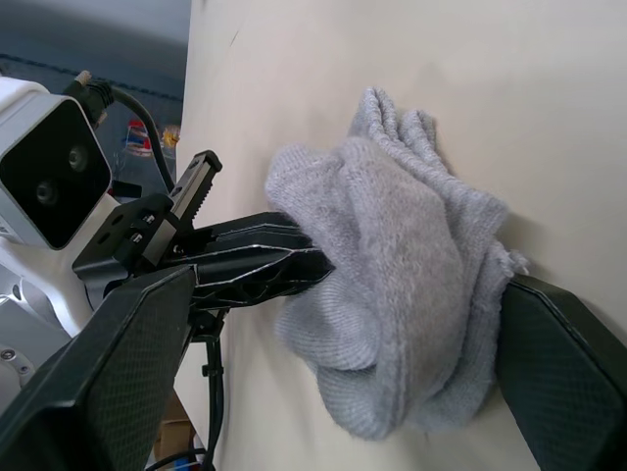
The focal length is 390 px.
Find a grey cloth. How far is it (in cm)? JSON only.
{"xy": [395, 334], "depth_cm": 7.0}
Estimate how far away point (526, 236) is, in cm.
8.5
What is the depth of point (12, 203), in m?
0.111
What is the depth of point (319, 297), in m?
0.104
